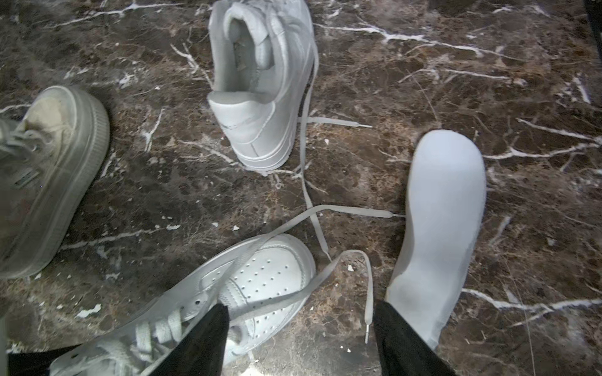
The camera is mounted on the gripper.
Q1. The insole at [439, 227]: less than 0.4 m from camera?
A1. yes

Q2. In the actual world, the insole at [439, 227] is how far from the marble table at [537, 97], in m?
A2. 0.239

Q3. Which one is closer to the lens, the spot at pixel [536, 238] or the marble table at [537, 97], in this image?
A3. spot at pixel [536, 238]

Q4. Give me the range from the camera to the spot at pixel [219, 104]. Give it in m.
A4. 0.182

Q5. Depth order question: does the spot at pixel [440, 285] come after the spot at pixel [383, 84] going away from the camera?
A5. no

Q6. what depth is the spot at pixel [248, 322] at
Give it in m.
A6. 0.178

